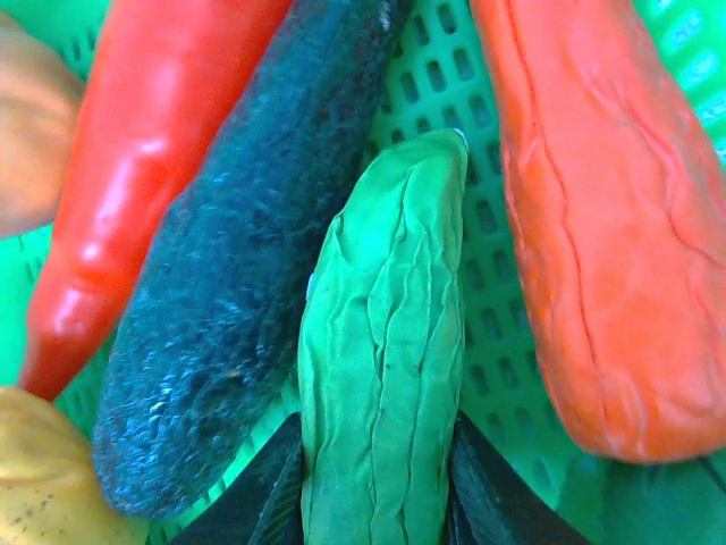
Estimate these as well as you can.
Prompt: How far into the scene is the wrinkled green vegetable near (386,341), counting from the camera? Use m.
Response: Approximately 0.074 m.

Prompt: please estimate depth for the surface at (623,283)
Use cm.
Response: 6.7 cm or so.

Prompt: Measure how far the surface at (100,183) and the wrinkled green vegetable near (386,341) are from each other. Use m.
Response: ~0.075 m

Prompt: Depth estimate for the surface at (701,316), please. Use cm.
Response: Looks like 6.4 cm.

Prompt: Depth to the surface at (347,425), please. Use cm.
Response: It's about 7.4 cm away.

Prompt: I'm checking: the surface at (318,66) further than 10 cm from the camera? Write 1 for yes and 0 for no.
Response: 0

